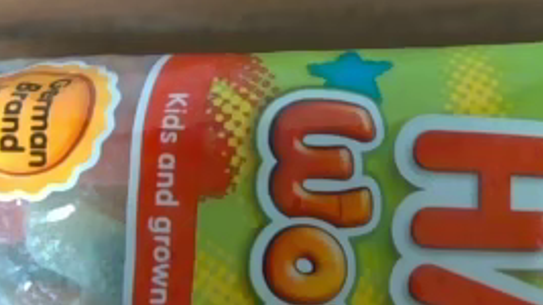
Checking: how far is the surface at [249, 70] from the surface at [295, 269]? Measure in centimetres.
2.7 cm.
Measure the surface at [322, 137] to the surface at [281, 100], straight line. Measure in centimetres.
0.7 cm.
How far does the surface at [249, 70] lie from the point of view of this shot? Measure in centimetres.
9.1 cm.
